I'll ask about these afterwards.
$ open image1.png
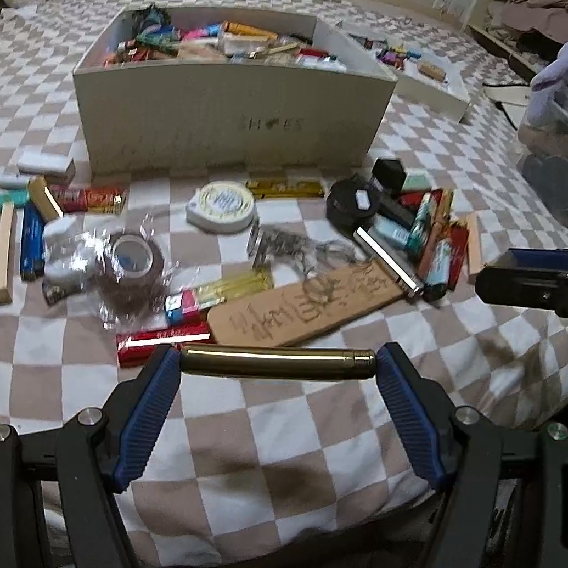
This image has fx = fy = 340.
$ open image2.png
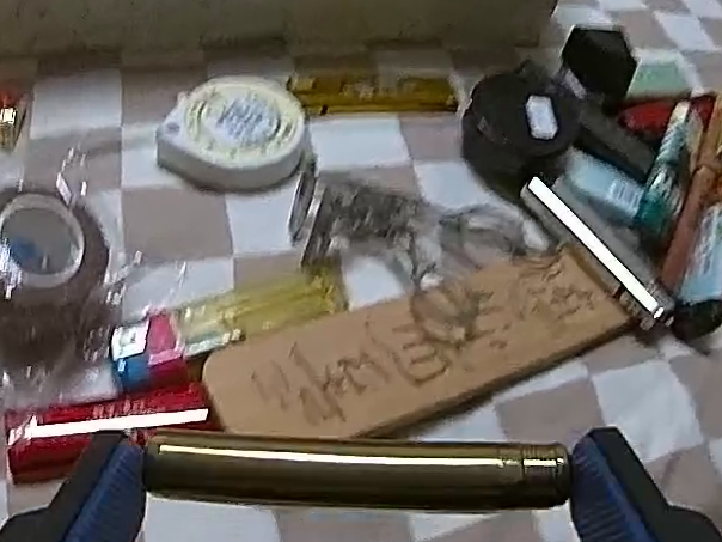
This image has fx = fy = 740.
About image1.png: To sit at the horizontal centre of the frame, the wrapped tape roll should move right.
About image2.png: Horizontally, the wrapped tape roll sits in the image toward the left.
